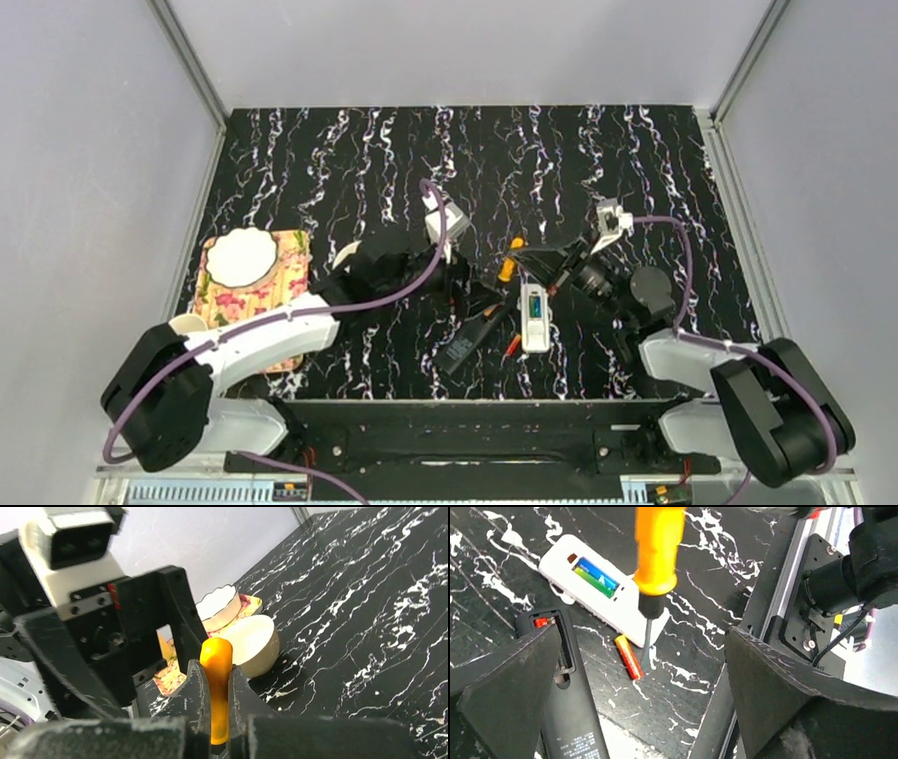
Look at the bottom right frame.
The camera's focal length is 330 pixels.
The lateral correction needed for the black remote located at (x=570, y=717) is to the left.
From the fingertips, the distance to the loose red-and-yellow battery located at (x=627, y=657) comes to 17 cm.
The horizontal offset in the image from the tool tip to the white remote control located at (x=583, y=583) is 5 cm left.
The forward distance from the fingertips along the gripper's pointing direction to the white remote control located at (x=583, y=583) is 12 cm.
